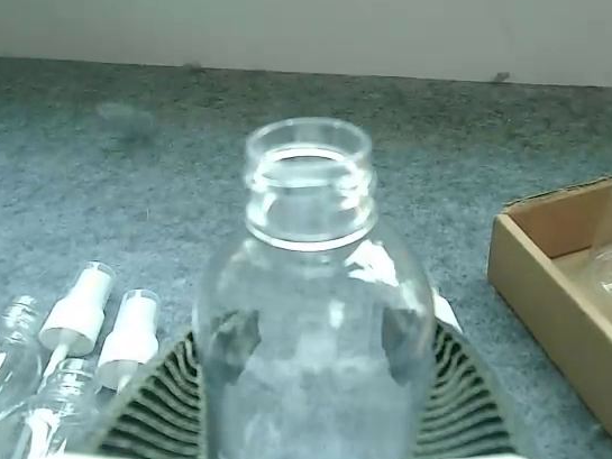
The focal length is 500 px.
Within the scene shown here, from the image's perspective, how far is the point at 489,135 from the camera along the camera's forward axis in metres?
0.343

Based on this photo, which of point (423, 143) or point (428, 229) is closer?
point (428, 229)

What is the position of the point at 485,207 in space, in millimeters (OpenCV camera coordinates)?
(104, -13, 288)

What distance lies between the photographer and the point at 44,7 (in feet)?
1.592

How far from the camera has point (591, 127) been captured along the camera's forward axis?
339mm

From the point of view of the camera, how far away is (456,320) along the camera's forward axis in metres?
0.231

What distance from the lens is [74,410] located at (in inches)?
7.50

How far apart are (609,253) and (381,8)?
0.835 ft

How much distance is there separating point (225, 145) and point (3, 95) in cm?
23.8

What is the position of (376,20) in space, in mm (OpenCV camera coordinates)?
(57, -168, 402)

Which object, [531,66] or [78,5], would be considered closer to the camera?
[531,66]

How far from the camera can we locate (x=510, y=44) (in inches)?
15.08

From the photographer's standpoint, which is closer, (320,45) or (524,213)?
(524,213)

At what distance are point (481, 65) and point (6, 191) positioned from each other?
360 mm

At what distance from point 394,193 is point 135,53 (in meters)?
0.317

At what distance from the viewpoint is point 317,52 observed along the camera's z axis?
433mm

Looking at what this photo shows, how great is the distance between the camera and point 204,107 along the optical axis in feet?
1.354
